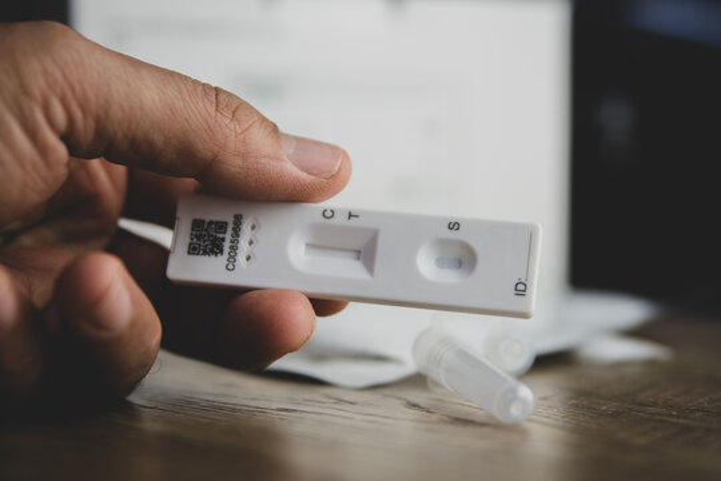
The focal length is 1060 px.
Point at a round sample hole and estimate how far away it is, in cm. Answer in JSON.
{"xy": [446, 259], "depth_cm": 20.7}
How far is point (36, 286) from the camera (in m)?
0.22
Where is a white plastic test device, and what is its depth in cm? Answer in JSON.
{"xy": [357, 255], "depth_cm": 21.3}
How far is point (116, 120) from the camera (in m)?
0.20
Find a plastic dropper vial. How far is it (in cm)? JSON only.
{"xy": [471, 376], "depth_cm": 21.2}
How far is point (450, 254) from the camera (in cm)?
20.7
